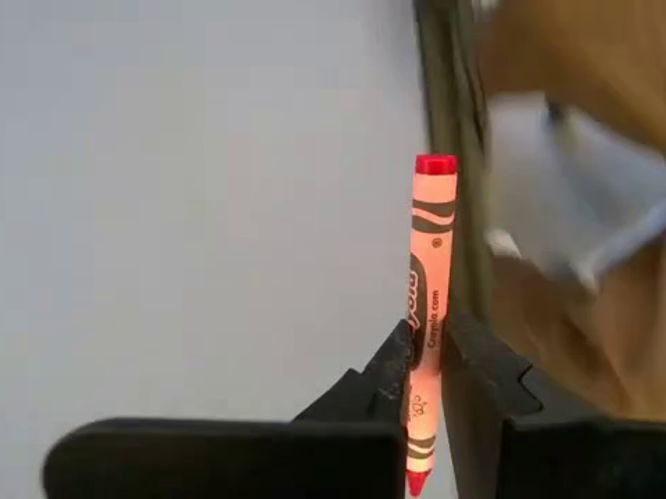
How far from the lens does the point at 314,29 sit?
203 millimetres

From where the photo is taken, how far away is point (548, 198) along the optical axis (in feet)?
0.63

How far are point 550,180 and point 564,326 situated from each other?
6.4cm

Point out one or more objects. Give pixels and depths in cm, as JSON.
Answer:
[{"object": "dark frame rail", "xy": [468, 139], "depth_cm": 19.3}, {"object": "single red crayon", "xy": [429, 264], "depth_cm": 9.3}]

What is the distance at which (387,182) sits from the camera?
19.7 cm

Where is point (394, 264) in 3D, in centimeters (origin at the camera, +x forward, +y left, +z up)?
(19.5, -2.7, -0.6)

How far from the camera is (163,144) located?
0.667 feet

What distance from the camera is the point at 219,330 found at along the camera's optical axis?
0.20m

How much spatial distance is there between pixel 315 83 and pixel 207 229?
0.263 feet

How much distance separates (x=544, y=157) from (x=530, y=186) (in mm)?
15

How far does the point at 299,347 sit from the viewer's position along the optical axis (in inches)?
7.66

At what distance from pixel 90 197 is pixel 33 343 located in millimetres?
67

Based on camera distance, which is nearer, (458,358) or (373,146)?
(458,358)

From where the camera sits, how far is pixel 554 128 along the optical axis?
0.19 metres

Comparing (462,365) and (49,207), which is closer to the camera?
(462,365)

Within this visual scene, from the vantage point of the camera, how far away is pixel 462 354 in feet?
0.25

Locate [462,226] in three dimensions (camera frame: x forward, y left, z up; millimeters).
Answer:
(191, -56, 10)
